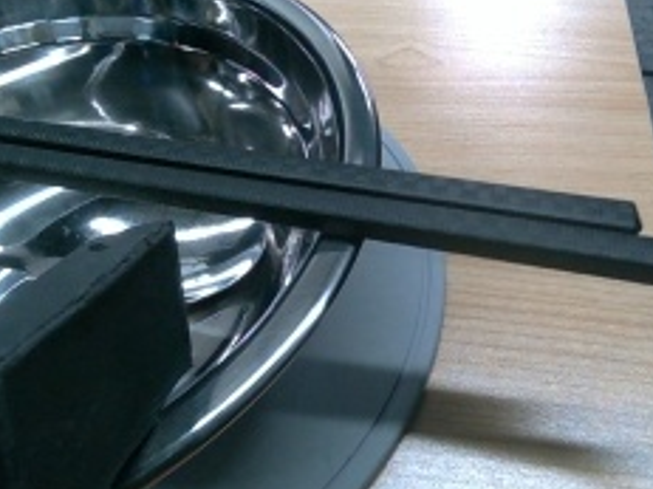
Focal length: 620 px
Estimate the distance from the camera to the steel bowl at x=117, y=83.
approximately 166 mm

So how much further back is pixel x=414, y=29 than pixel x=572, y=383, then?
approximately 79 mm

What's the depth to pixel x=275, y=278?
approximately 138 mm

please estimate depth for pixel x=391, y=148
approximately 178 mm

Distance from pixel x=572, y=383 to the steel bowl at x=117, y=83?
approximately 135 mm

